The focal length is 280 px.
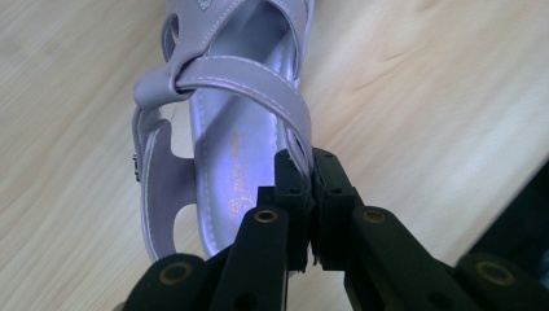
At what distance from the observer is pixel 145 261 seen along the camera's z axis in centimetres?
19.0

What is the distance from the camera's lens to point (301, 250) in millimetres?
82

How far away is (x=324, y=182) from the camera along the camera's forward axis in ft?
0.278

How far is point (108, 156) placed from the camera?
7.46 inches

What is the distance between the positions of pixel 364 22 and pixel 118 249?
227mm

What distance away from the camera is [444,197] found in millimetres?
189

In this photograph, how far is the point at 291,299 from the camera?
0.618 ft

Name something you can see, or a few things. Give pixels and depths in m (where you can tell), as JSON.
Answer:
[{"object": "sandal", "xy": [222, 148], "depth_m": 0.151}, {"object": "ankle strap", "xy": [259, 80]}]

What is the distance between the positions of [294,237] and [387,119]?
5.41 inches

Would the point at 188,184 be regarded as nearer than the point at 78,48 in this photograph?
Yes

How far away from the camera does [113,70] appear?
189 millimetres

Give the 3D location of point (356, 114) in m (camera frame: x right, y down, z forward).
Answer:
(0.055, -0.028, 0.190)

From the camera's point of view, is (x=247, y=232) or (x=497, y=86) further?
(x=497, y=86)

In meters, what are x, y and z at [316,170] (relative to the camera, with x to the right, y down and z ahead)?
(0.014, 0.005, 0.095)

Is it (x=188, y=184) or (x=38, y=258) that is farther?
(x=38, y=258)

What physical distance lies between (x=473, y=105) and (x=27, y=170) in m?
0.306

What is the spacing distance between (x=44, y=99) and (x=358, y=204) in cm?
21.6

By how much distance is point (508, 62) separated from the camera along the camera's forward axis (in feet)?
0.627
